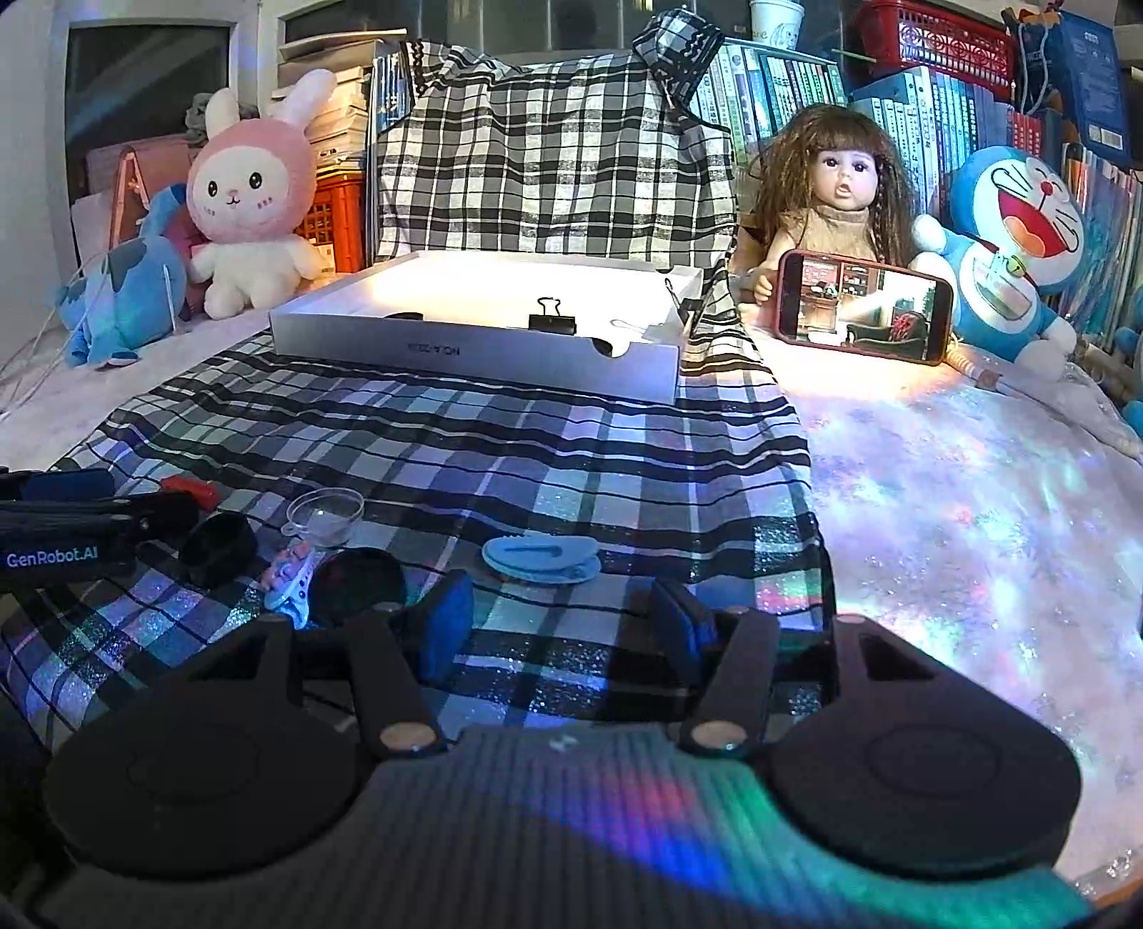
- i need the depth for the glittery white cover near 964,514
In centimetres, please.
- 20.2 centimetres.
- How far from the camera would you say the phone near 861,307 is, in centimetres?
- 38.5 centimetres.
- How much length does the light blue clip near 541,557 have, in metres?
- 0.041 metres.
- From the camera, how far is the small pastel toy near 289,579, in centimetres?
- 15.4 centimetres.
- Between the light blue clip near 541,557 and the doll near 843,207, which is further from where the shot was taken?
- The doll.
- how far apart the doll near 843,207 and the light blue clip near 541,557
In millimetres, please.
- 434 millimetres.
